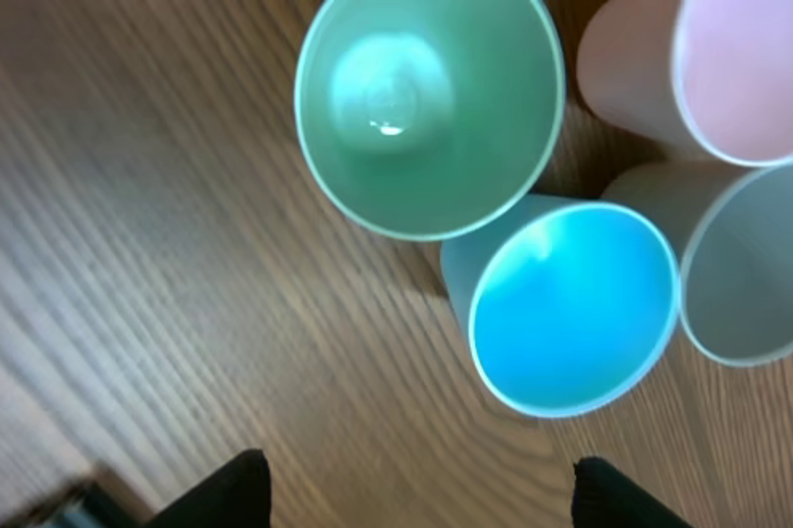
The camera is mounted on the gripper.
1. Figure out the distance from the fingertips to the tall blue plastic cup near (561, 275).
17.1 centimeters
2. Along the approach axis only, how far from the fingertips to the green cup near (432, 79)?
16.2 centimeters
3. how far left right up down to get on the green cup near (432, 79)
0.3 centimeters right, 5.6 centimeters up
